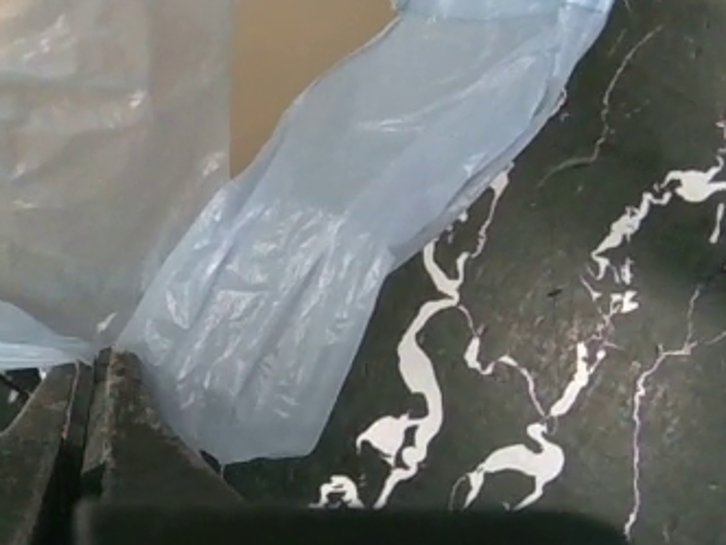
**Question:** Does the camera see the surface at (628,373) from a shorter distance than the surface at (471,543)?
**Answer:** nope

**Question:** Between the surface at (429,495) and the surface at (265,537), which is at greater depth?
**Answer:** the surface at (429,495)

**Question:** Could you estimate how far the surface at (609,112) is from the camera? Measure in cm. No need to be exact.
**Answer:** 31 cm

**Question:** What's the depth of the surface at (528,408) in this frame? Measure in cm. No need to be exact.
**Answer:** 33 cm

**Question:** Depth of the surface at (613,399) from the viewer? Measure in cm. No need to be exact.
**Answer:** 32 cm

**Question:** Straight-line distance, the surface at (265,537) to the surface at (628,373)? Measure in cm. No need to be exact.
**Answer:** 29 cm

**Question:** Taking depth into account, what's the distance between the surface at (609,112) and the surface at (471,543)? Measure in cm. No need to be exact.
**Answer:** 29 cm

